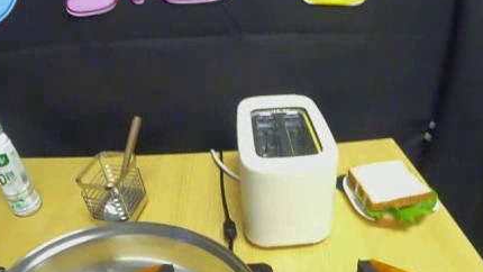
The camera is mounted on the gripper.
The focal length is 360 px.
If you numbered the white toaster and the small bottle seen at (21, 197) from right to left, which would get number 1: the white toaster or the small bottle seen at (21, 197)?
the white toaster

Suppose the right side of the image were blacked out. Would the part of the pot seen at (102, 253) be hidden?
no

Shove the small bottle seen at (21, 197) toward the white toaster: does it go right or left in this picture?
right

If the hand sits mid-frame, which side of it, left or right, has more room to spare because of the pot seen at (102, 253)?
right

